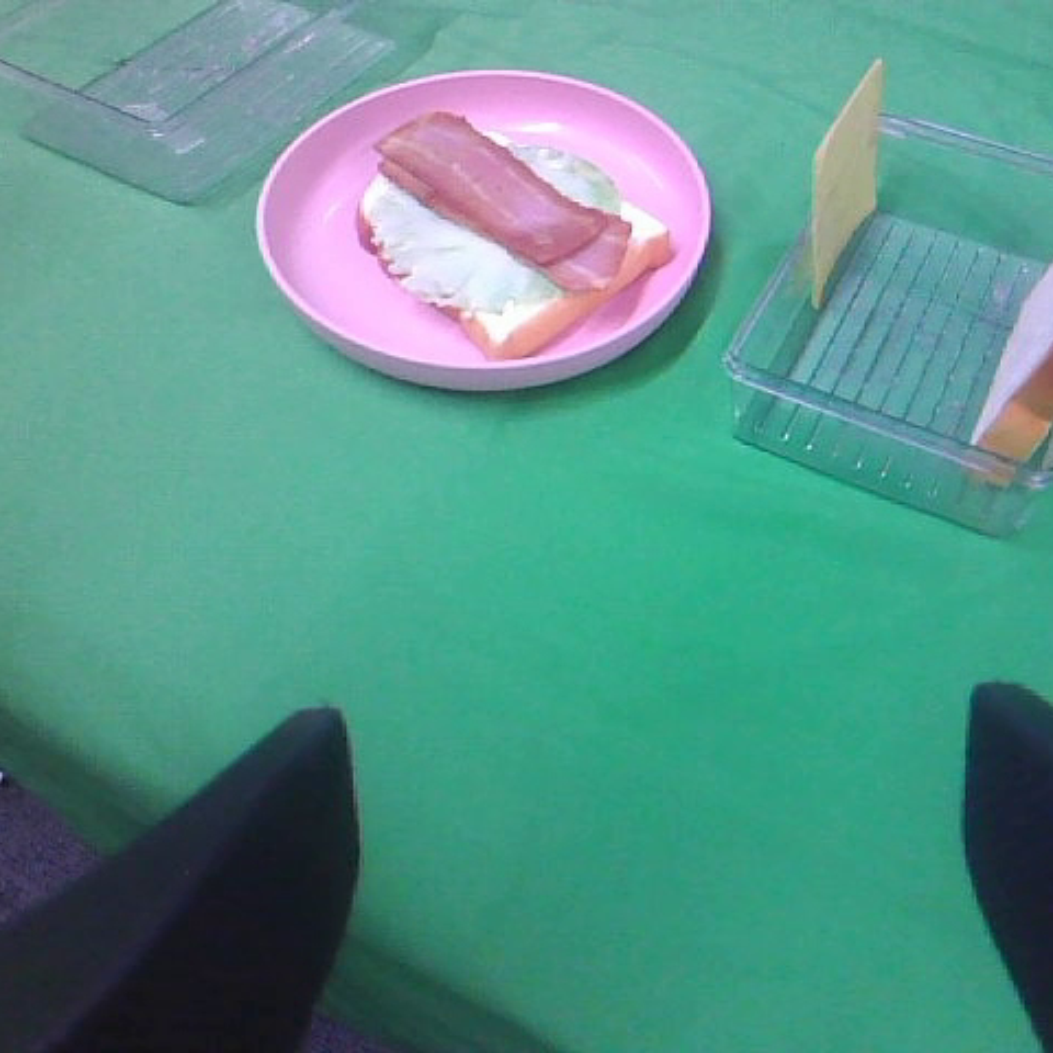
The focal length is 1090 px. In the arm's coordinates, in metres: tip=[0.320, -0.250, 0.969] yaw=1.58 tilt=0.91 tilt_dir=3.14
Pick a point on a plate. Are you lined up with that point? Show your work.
Plate: pixel (316, 244)
Spot straight below the gripper: (607, 1014)
Gap right in the image ≈ -0.139 m
Gap up in the image ≈ 0.327 m
Image right, in the arm's axes = (cos(yaw), sin(yaw)) = (cos(1.58), sin(1.58)) = (-0.009, 1.000)
Image up, in the arm's axes = (-sin(yaw), cos(yaw)) = (-1.000, -0.009)
Move = gap right × image right + gap up × image up = -0.139 × (-0.009, 1.000) + 0.327 × (-1.000, -0.009) = (-0.326, -0.142) m
Goal = tip + move = (0.320, -0.250) + (-0.326, -0.142) = (-0.006, -0.392) m
Length of the move = √((-0.326)² + (-0.142)²) = 0.356 m
Lined up (within 0.02 m)? 0.356 ≥ 0.02, so no
